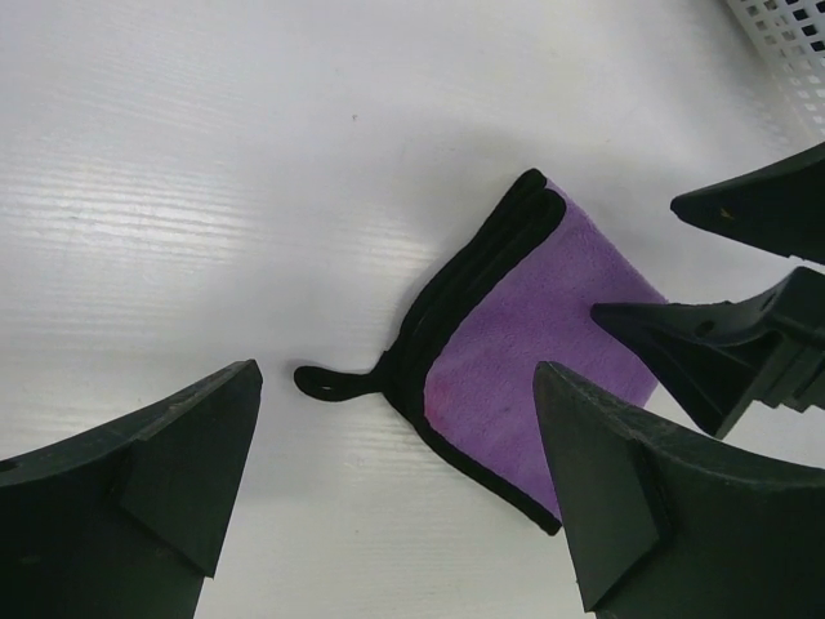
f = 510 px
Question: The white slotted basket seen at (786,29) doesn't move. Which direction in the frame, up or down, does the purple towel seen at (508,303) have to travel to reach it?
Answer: up

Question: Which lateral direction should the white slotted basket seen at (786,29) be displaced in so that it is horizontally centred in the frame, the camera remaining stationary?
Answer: left

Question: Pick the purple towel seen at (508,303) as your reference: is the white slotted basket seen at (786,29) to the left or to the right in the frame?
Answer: right

